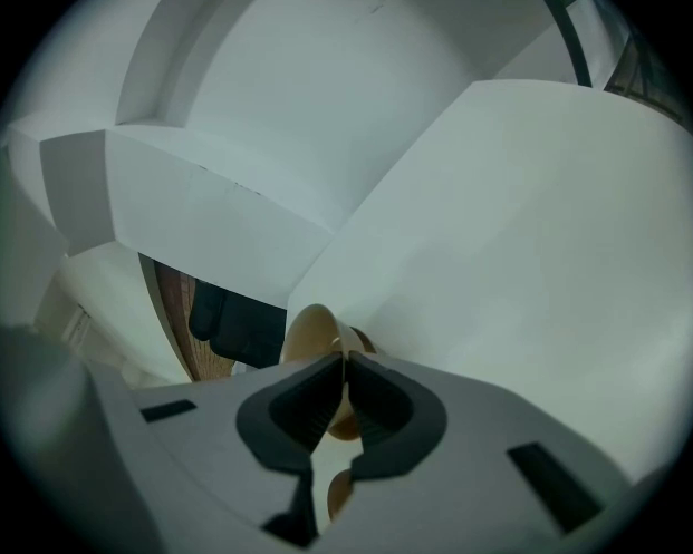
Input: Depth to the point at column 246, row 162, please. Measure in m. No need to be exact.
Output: about 0.28 m
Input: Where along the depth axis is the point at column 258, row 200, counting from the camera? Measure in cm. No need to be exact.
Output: about 34 cm
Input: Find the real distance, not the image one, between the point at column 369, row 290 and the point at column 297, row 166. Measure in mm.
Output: about 294 mm
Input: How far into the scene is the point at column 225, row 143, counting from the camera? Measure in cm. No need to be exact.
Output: about 24 cm
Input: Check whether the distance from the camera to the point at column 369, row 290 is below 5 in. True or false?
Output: false
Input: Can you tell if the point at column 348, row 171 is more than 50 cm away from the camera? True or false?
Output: false
